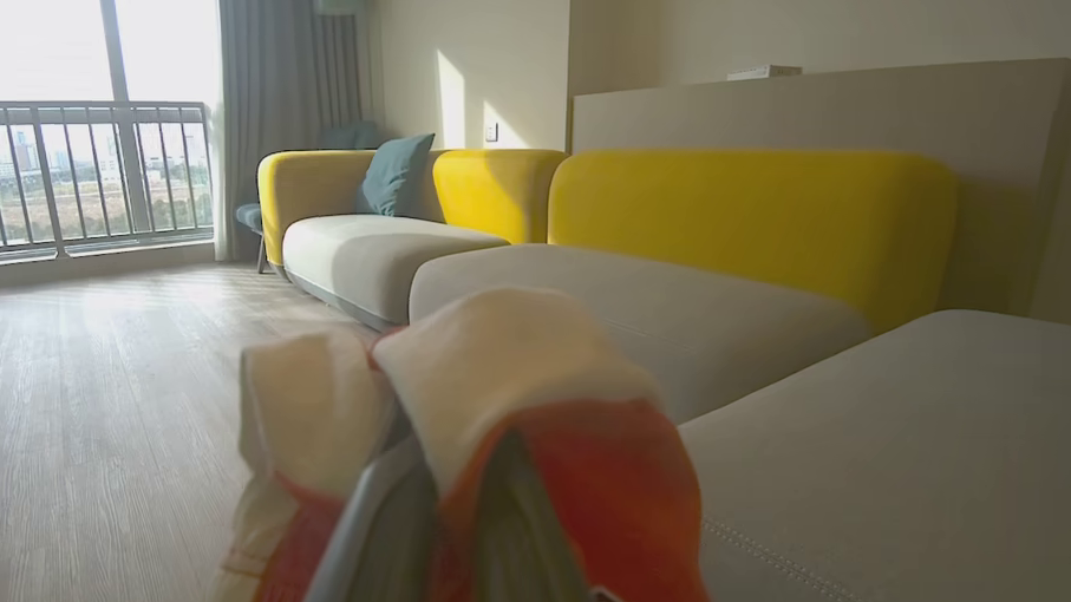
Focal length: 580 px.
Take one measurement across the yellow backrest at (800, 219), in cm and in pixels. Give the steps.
Physical span ≈ 110.8 cm
Opposite edges: (565, 162), (945, 255)
Span in the image = √((945 − 565)² + (255 − 162)²) = 391 px
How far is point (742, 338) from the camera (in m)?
1.024
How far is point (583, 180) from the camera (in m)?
1.936
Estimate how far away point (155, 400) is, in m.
1.638
